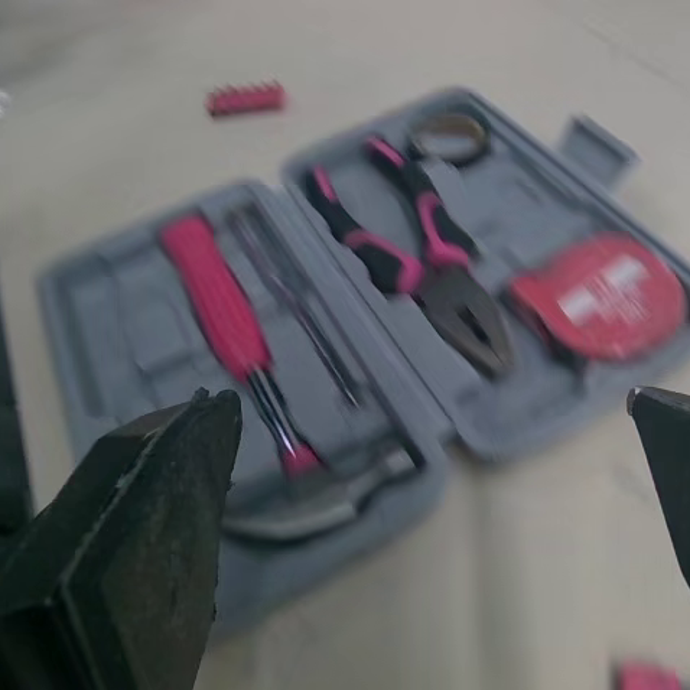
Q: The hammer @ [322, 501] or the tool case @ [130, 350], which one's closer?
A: the hammer
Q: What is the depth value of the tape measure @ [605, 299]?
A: 23.1 centimetres
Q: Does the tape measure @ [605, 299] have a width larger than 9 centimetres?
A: no
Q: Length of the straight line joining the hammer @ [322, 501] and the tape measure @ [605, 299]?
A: 13.8 centimetres
